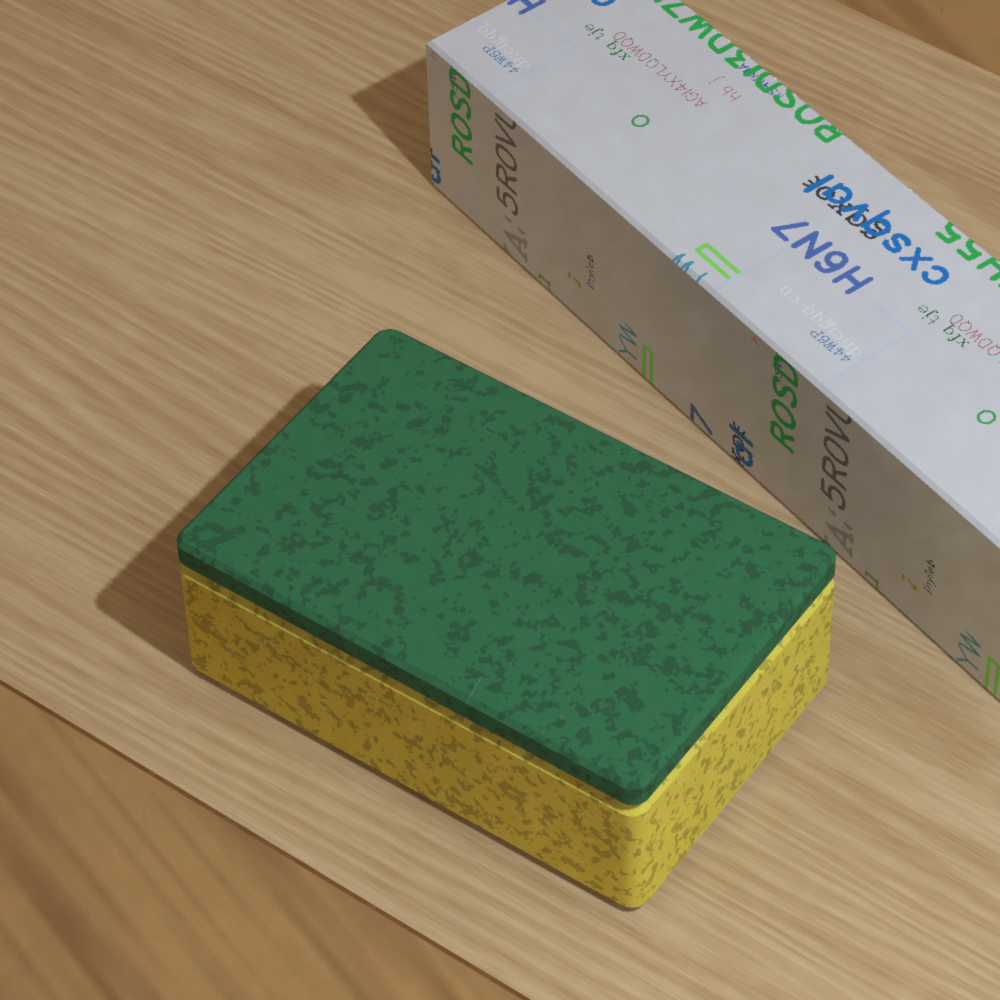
Query: Is the spot at [984, 25] more remote from the camera than the sponge seen at [509, 612]? Answer yes or no.
Result: Yes
Query: Of the two, the spot at [337, 107] and the spot at [843, 367], which one is farther back?
Result: spot at [337, 107]
Query: is the spot at [665, 515] further away than 30cm from cam
Answer yes or no.
Result: Yes
Query: Please compute the straight-line distance between the spot at [843, 367] and the sponge seen at [509, 612]. (Unit: centimetres)
Result: 7.8
Query: Camera distance of the spot at [614, 593]? (Unit: centimetres)
Result: 64.3
